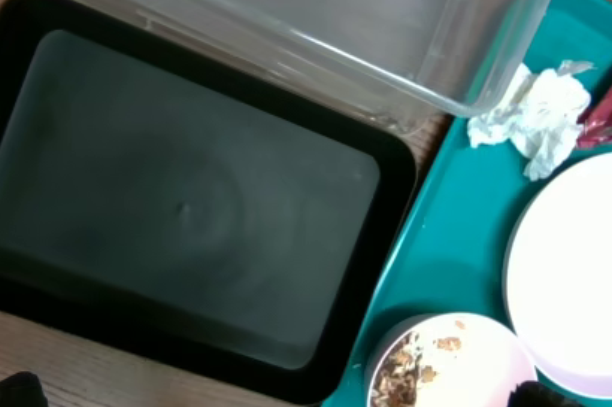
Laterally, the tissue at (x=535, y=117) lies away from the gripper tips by 0.178 m right.
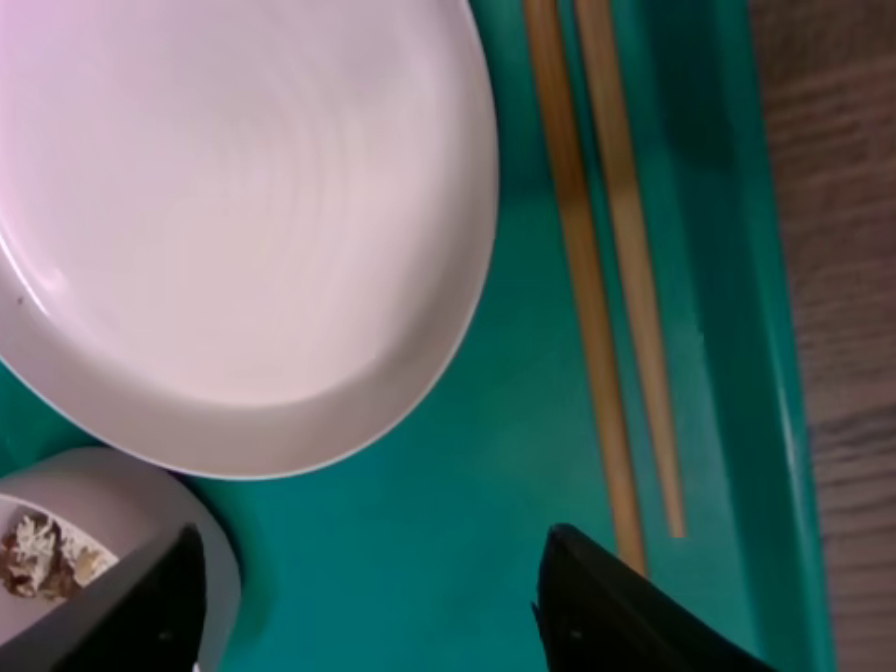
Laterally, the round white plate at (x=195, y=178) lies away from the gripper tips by 0.050 m left.
